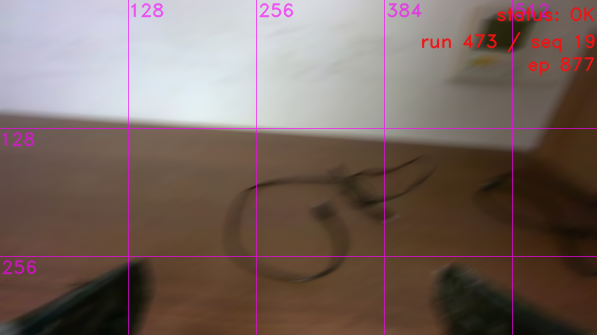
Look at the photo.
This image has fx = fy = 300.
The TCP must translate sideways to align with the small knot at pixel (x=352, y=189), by 8.2 centimeters to the right.
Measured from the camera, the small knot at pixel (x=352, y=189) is 45.6 centimeters away.
